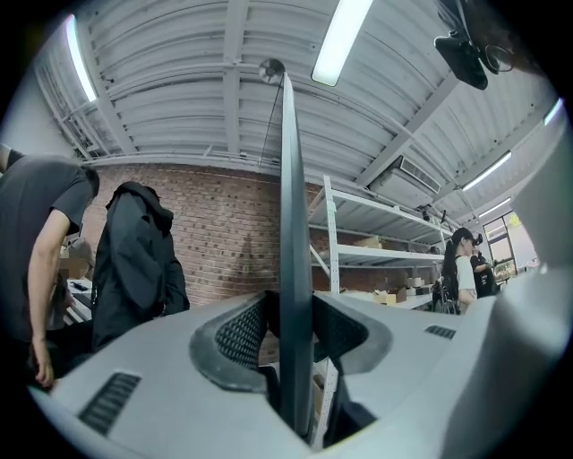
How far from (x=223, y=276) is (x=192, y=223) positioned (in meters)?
0.640

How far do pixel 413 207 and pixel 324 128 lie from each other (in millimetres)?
2309

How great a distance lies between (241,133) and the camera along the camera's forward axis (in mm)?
1488

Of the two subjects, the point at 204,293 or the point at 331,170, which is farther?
the point at 331,170

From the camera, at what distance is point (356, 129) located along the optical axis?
133.3cm

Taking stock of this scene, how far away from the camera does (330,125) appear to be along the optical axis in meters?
1.338

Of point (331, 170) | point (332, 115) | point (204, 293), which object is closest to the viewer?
point (204, 293)

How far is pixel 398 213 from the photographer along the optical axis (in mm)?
1103

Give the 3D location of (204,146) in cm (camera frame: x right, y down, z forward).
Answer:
(-123.2, -119.9, 164.1)

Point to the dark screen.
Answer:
[292,206]

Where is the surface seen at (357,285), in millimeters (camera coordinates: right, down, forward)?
(813, 678, 1401)

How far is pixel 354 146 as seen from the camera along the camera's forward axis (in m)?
1.561

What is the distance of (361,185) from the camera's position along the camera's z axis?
196.1 centimetres

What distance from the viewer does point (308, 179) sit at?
70.00 inches

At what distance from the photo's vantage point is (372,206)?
1.018 meters

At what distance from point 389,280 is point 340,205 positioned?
1380 millimetres

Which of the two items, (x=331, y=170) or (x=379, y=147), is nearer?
(x=379, y=147)

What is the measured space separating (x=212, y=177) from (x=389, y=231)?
236.0 centimetres

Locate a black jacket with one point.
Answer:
[135,260]
